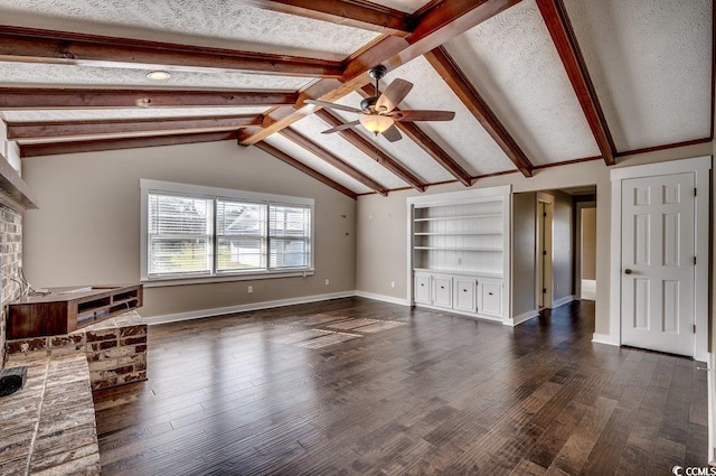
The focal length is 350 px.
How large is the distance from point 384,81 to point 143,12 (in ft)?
7.99

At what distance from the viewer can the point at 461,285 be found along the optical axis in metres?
6.21

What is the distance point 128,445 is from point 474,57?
4177 millimetres

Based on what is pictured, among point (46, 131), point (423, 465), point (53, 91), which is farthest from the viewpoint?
point (46, 131)

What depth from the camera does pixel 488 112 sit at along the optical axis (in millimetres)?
4078

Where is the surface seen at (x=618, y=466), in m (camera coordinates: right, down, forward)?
(1.55, 1.36, 2.07)

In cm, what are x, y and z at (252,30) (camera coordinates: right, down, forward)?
(-82, -160, 268)

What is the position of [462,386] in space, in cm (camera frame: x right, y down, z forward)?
(96, 136, 317)

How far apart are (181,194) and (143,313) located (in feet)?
6.31

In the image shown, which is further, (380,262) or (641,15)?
(380,262)

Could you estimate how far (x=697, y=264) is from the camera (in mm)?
3879

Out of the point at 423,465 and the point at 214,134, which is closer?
the point at 423,465

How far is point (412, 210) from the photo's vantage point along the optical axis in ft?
22.9

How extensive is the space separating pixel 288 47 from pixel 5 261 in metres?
2.90

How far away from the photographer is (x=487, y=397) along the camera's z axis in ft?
9.74

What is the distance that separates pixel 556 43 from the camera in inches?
111

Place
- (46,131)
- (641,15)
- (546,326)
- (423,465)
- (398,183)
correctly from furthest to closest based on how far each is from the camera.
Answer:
(398,183)
(546,326)
(46,131)
(641,15)
(423,465)

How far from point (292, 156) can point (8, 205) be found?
4.57m

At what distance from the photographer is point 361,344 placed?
4.43 m

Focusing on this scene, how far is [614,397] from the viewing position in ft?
9.76

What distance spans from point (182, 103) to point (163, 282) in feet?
9.86

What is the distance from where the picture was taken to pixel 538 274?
6.49 m

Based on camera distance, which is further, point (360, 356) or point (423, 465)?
point (360, 356)
